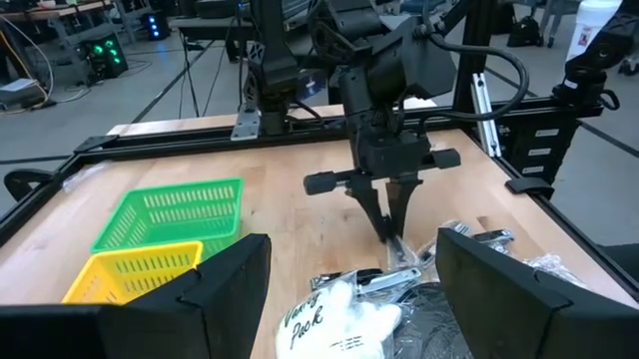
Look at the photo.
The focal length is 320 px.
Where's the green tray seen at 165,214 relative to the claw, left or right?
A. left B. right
A. left
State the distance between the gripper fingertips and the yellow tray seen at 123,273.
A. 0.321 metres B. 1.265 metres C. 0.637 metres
A. 0.321 metres
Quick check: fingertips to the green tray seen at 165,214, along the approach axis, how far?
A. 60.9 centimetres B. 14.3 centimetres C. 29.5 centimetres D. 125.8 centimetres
C. 29.5 centimetres
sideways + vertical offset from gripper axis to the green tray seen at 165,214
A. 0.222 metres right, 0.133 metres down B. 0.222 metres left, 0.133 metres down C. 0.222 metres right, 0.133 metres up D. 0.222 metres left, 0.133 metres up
B. 0.222 metres left, 0.133 metres down
